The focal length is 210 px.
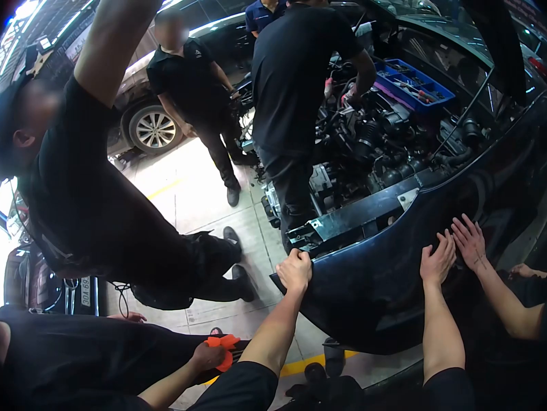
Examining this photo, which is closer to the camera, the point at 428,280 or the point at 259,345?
the point at 259,345

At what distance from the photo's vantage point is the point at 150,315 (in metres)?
1.53

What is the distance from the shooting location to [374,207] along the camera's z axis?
612mm

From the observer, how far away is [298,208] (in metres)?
0.90

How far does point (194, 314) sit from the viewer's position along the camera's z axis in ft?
4.67

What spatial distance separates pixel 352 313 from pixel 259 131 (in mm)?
714

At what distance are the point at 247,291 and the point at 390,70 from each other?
166.7 cm

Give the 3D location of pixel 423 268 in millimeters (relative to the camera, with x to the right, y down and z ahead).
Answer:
(396, 171, 433)

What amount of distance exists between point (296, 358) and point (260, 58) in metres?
1.54

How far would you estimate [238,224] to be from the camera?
1.74 metres

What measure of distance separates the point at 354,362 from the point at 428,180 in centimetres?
114.1

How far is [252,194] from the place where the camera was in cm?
179.1

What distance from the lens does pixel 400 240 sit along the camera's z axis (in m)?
0.54

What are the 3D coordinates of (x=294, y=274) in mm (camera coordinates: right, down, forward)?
(56, 184, 536)

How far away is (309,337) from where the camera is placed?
1.27m

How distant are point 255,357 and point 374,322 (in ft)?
1.74

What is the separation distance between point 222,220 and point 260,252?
471mm

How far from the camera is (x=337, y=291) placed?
0.55 metres

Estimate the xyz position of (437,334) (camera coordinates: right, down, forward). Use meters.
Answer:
(0.322, 0.259, 0.257)
